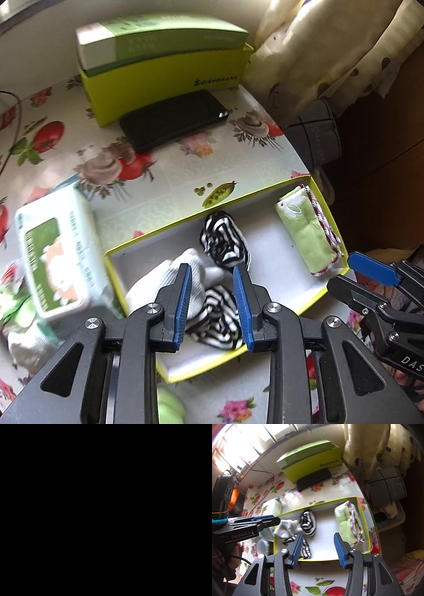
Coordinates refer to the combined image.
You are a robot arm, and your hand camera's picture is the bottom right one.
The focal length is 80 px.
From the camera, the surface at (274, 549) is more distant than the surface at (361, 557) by 16.2 centimeters.
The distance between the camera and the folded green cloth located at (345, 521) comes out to 19.5 centimeters.
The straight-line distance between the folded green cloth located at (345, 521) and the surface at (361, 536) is 5.5 centimeters.
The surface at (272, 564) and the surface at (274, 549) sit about 20.9 centimeters from each other.
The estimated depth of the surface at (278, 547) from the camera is 24.2 centimeters.
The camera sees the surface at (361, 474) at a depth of 34.6 centimeters.
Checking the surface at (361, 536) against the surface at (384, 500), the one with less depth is the surface at (361, 536).
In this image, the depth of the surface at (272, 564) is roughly 5.8 centimeters.
